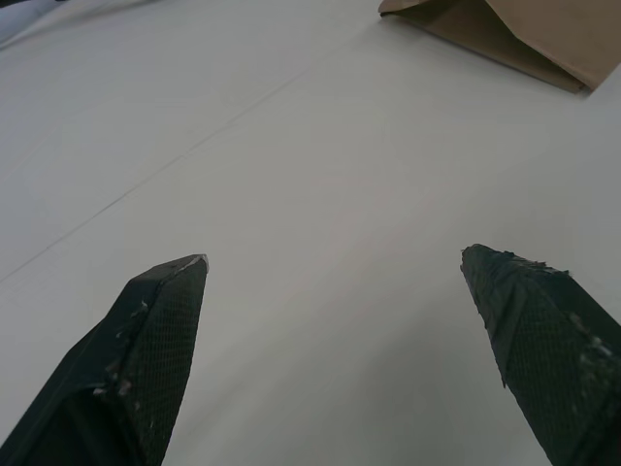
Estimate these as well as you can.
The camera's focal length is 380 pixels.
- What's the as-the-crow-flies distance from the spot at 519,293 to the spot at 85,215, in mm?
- Roughly 257 mm.
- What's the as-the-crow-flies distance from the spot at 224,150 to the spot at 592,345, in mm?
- Roughly 231 mm.
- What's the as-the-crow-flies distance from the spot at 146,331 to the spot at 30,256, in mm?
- Roughly 229 mm.
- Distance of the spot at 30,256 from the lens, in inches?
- Roughly 9.4 in.
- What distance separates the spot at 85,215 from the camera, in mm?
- Roughly 249 mm.
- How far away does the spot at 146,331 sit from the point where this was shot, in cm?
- Roughly 6.4 cm.
